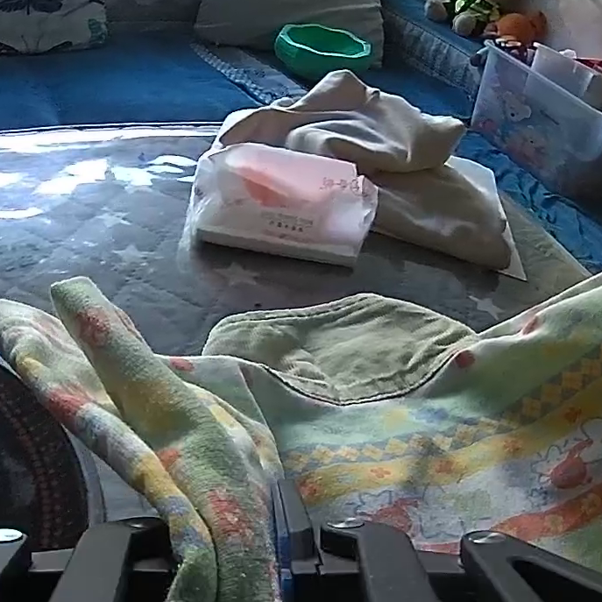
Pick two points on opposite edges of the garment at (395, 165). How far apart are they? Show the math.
True size ≈ 23.2 cm
Endpoints: (263, 107), (502, 212)
Size in the image = √((502 - 263)² + (212 - 107)²) = 261 px
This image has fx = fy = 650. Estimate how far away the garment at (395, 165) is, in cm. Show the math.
Depth = focal length · true size / size in the image = 650 · 23.2 / 261 = 57.8 cm
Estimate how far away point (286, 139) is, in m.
0.556
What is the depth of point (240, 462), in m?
0.140
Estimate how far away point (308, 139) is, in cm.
53.3
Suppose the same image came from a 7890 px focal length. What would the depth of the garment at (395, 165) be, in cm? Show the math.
Depth = focal length · true size / size in the image = 7890 · 23.2 / 261 = 701.3 cm
